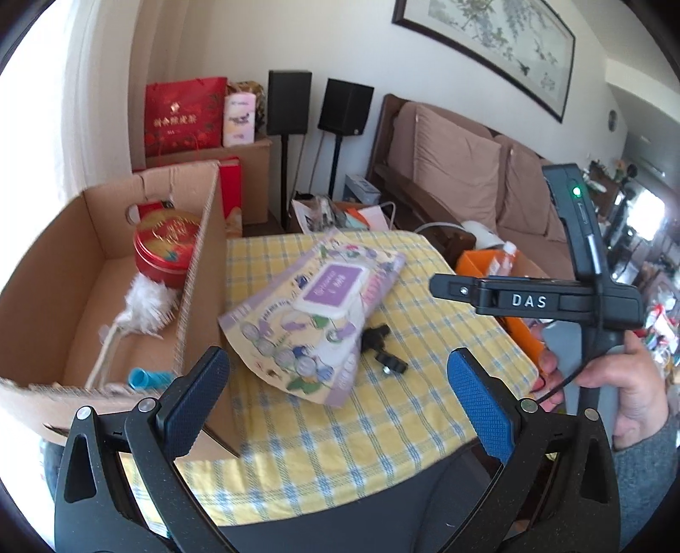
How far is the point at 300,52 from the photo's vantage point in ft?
2.52

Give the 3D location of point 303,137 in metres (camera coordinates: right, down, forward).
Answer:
(-0.140, -0.577, 0.998)

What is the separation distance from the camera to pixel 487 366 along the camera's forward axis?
0.29 meters

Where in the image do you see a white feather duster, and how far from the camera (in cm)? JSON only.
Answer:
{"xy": [145, 304], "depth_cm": 22.7}

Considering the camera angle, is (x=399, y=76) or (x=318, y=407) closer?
(x=318, y=407)

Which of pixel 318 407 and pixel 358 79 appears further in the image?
pixel 358 79

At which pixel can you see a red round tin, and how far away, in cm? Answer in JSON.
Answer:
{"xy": [164, 251], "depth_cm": 24.8}

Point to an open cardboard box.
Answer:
(47, 298)

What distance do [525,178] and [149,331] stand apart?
5.643ft

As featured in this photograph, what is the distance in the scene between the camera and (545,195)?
1.23 m

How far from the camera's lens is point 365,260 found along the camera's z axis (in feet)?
1.34

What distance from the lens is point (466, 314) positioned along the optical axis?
1.202 feet

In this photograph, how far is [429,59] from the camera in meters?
0.89

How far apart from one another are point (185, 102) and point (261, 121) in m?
0.34

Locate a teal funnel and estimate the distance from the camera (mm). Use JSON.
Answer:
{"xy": [147, 377], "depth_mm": 149}

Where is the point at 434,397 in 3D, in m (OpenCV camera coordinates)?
(0.108, 0.136, 0.250)

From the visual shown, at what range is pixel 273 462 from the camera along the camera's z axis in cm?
17.9

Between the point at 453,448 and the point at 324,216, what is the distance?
70.7cm

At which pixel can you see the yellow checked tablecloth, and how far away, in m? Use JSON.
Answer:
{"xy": [383, 426], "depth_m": 0.221}

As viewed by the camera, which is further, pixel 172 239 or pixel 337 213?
pixel 337 213

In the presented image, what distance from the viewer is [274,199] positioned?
1059mm

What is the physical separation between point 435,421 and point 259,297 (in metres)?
0.24
